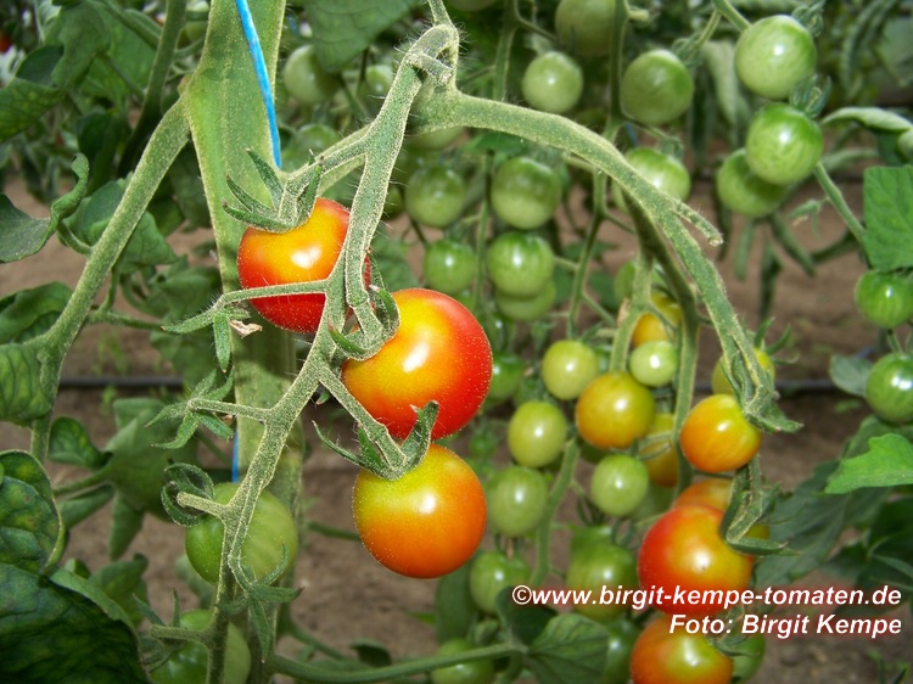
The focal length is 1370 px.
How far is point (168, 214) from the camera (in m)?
0.466
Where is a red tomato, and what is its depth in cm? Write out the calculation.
Pixel: (425, 365)
Edges: (377, 419), (471, 314)
Span in pixels = √((471 - 377)² + (419 - 314)²) = 141 px
Real span ≈ 3.0 cm
Depth = focal length × real span / span in pixels = 1370 × 3.0 / 141 = 29.1 cm
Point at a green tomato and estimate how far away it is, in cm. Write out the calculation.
Pixel: (256, 543)
Edges: (184, 547), (297, 530)
Span in pixels = √((297 - 184)² + (547 - 530)²) = 114 px
Real span ≈ 2.7 cm
Depth = focal length × real span / span in pixels = 1370 × 2.7 / 114 = 32.4 cm
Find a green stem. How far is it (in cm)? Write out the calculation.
Pixel: (387, 671)
Edges: (273, 671), (521, 651)
Span in pixels = √((521 - 273)² + (671 - 651)²) = 249 px
Real span ≈ 6.8 cm
Depth = focal length × real span / span in pixels = 1370 × 6.8 / 249 = 37.4 cm
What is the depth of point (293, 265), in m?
0.294
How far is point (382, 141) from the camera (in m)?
0.276
